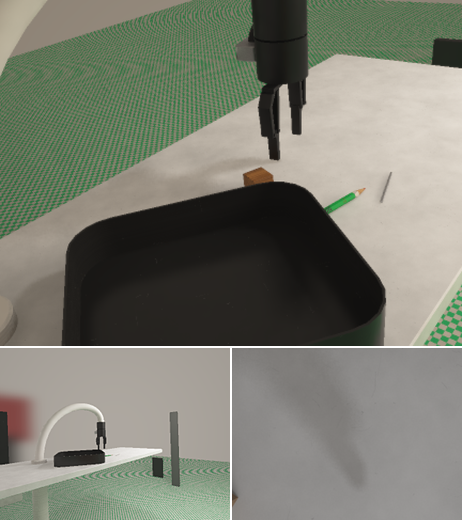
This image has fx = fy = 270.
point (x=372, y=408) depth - 7.0 inches
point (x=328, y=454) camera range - 6.9 inches
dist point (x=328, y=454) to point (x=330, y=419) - 0.9 inches
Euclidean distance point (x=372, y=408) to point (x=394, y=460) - 1.5 inches
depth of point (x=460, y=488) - 6.9 inches
